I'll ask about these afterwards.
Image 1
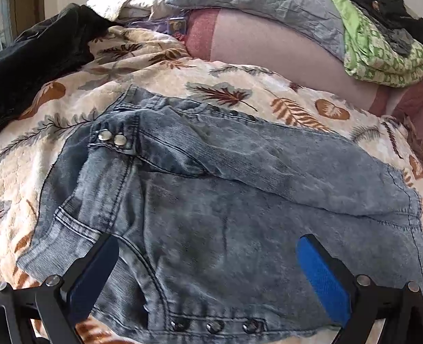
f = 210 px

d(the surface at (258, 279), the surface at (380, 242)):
22.2cm
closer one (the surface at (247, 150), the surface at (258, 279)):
The surface at (258, 279)
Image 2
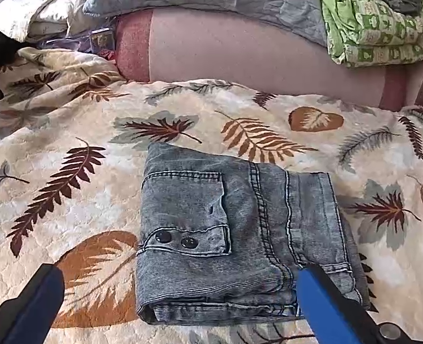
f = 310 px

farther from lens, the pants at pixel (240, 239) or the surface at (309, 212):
The surface at (309, 212)
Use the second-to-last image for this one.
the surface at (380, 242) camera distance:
23.5cm
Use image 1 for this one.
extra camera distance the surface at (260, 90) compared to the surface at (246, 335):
32.1cm
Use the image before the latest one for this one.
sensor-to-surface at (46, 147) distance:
23.7cm
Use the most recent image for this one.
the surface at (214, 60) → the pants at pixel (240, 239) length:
54.0cm
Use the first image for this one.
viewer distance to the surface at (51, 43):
30.2cm
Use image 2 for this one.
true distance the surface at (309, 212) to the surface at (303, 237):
4.4cm
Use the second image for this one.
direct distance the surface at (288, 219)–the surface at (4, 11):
85.8cm
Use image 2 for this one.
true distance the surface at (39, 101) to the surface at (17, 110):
5.0cm
